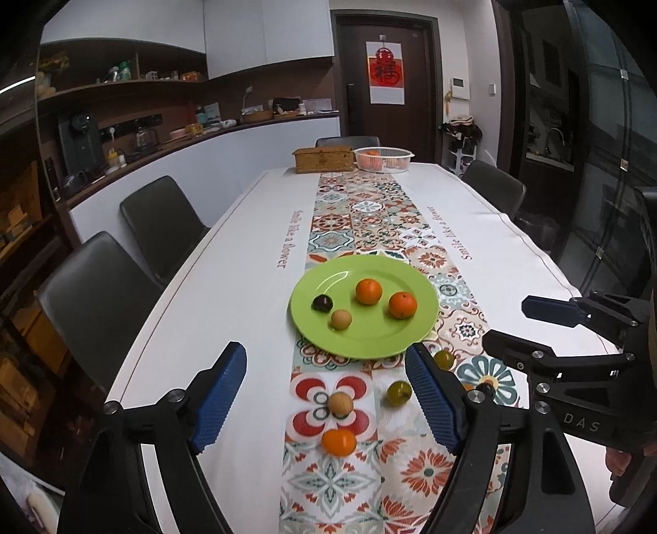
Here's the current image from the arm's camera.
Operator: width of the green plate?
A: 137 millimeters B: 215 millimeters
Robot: B
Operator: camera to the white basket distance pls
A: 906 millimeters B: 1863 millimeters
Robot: A
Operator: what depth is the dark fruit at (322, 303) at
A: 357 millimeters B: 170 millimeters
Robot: A
